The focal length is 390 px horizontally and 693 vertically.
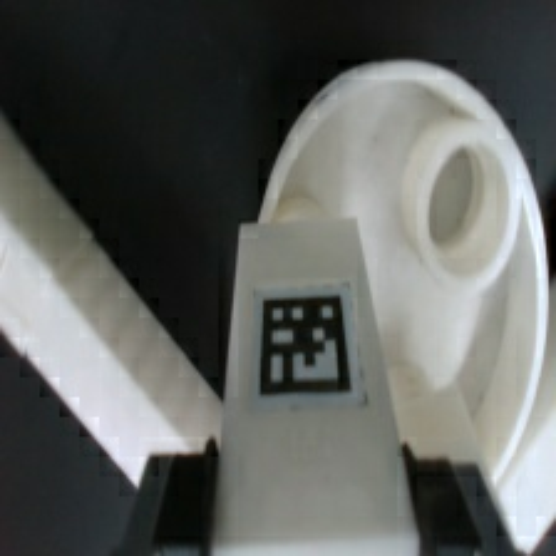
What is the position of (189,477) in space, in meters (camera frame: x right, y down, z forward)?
(-0.017, 0.021, 0.073)

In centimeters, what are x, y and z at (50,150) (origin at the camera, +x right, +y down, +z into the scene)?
(-9.1, -2.7, 15.6)

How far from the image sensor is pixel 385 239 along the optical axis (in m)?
0.151

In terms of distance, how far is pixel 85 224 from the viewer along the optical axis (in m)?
0.159

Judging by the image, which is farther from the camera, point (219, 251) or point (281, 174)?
point (219, 251)

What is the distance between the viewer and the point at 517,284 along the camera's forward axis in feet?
0.458

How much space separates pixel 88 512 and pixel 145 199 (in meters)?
0.090

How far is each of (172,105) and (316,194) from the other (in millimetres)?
59

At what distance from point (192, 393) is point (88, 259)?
4.9cm

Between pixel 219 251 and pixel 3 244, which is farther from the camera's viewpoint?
pixel 219 251

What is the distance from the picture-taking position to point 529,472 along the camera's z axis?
0.465 ft

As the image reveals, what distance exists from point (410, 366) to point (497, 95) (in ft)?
0.216

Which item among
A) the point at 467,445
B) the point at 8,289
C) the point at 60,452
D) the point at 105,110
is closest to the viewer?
the point at 467,445

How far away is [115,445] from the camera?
0.463ft

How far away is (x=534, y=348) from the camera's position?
13.7cm

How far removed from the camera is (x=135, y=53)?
0.149 metres

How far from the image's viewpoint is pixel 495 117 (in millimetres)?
117

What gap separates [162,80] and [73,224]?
0.155 ft

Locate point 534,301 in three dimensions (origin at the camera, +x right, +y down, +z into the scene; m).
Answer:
(0.086, 0.005, 0.134)

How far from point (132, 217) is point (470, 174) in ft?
0.430

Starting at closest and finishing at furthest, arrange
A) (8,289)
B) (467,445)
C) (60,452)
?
(467,445) → (8,289) → (60,452)

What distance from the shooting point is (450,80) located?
0.118 metres
